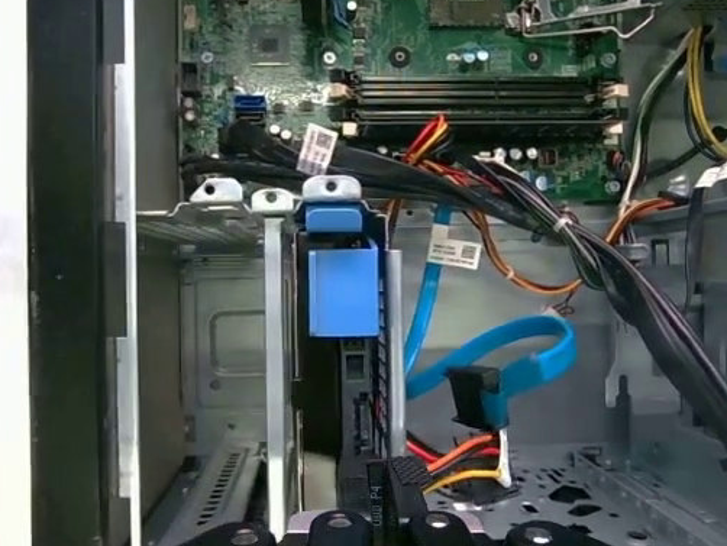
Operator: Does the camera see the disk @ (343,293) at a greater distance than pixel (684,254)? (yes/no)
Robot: No.
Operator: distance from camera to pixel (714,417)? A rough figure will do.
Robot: Somewhere near 21 centimeters.
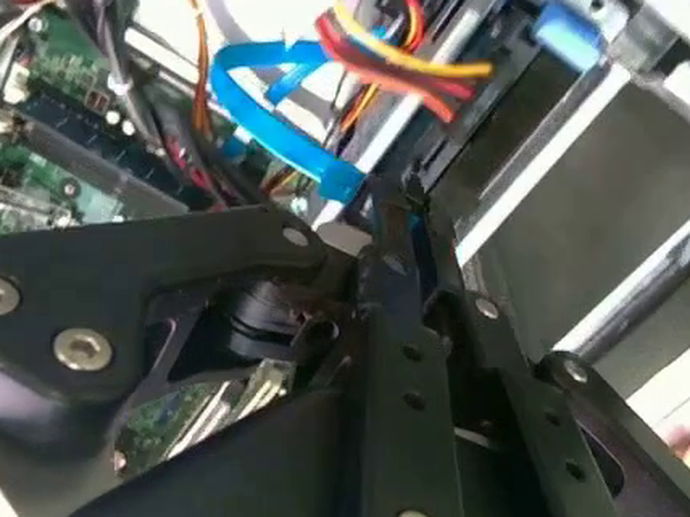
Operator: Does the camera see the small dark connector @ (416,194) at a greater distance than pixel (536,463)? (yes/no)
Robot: Yes.
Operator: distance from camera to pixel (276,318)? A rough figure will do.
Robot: Somewhere near 11 centimeters.
